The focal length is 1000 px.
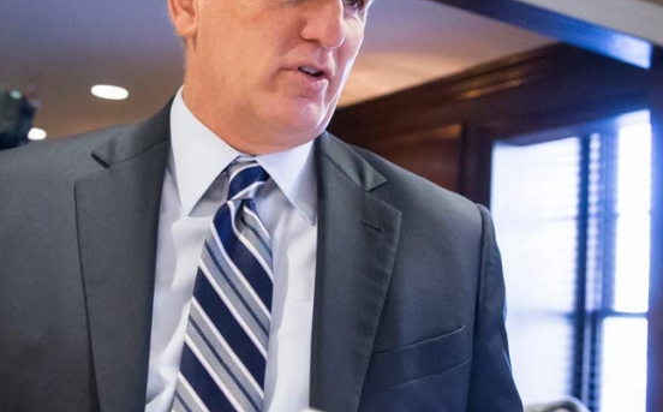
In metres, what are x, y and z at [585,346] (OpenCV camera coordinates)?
(1.13, 0.62, 4.40)

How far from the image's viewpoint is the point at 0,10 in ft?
15.0

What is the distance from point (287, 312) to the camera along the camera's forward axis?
3.54 ft

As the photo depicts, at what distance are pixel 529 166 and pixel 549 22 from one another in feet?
5.80

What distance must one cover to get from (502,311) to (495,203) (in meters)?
3.48

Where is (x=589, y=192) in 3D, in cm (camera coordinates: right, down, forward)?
(116, -6, 447)

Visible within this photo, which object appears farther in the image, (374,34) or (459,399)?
(374,34)

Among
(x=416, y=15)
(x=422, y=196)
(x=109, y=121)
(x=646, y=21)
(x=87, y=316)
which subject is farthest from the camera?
(x=109, y=121)

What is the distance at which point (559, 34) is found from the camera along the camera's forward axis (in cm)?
312

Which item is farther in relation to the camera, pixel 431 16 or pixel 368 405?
pixel 431 16

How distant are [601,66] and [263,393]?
3.28m

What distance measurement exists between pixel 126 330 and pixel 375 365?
0.86 ft

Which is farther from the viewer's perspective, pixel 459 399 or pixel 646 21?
pixel 646 21

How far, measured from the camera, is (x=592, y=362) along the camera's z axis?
4377 millimetres

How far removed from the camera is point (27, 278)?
3.32 ft

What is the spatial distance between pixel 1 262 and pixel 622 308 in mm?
3635

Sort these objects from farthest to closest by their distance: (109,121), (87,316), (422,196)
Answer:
1. (109,121)
2. (422,196)
3. (87,316)

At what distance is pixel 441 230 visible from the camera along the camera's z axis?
1183 millimetres

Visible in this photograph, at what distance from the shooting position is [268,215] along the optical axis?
113 centimetres

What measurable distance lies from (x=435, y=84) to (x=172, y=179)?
156 inches

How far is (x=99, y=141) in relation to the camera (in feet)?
3.74

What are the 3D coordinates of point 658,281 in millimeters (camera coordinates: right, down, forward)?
(1089, 252, 3292)

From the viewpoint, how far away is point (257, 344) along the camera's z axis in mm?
1011
